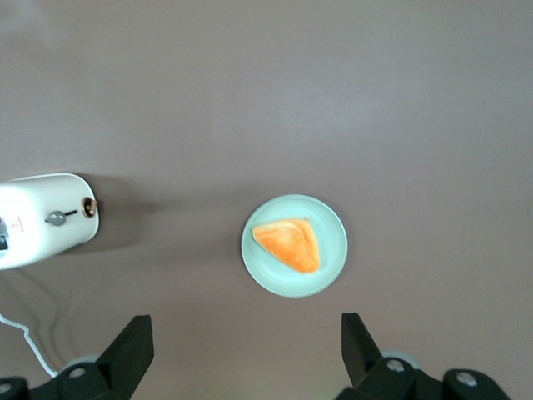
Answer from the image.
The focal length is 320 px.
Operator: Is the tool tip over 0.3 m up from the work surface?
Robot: yes
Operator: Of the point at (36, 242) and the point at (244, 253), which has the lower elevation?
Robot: the point at (244, 253)
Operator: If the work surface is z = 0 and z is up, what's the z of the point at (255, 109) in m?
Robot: 0.000 m
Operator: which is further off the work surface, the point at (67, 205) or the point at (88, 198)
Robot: the point at (67, 205)
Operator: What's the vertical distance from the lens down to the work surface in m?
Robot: 0.609 m
